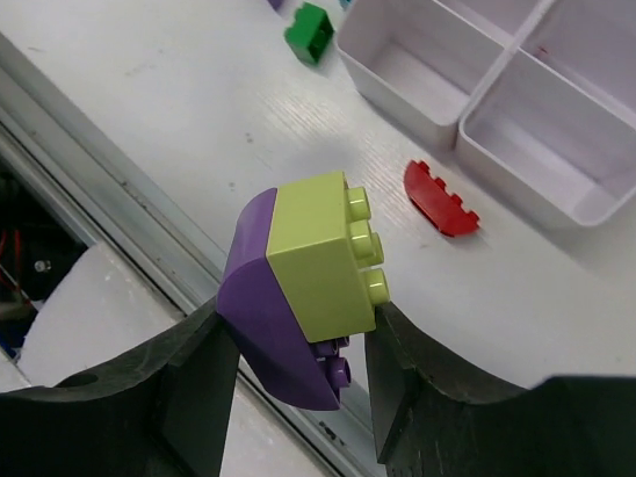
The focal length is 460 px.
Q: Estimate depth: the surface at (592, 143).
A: 264 mm
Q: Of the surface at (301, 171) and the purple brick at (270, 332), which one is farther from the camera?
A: The surface at (301, 171)
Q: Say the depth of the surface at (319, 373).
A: 130 mm
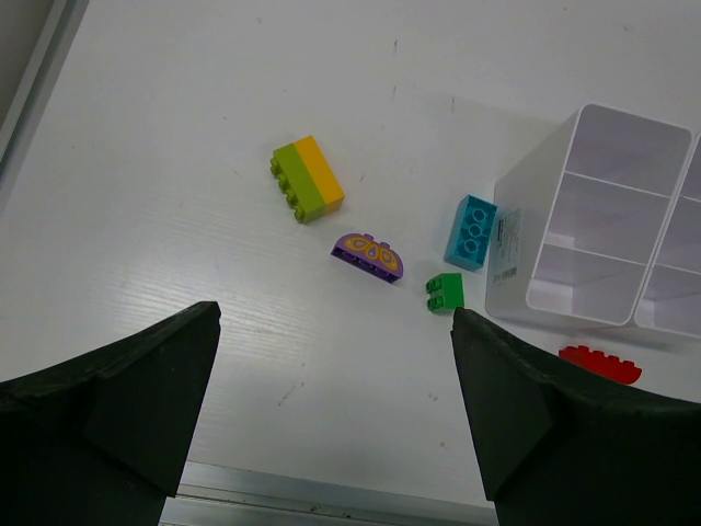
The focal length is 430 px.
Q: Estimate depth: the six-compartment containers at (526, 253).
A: 346 mm
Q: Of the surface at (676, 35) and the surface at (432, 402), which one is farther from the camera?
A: The surface at (676, 35)
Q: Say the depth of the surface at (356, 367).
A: 374 mm
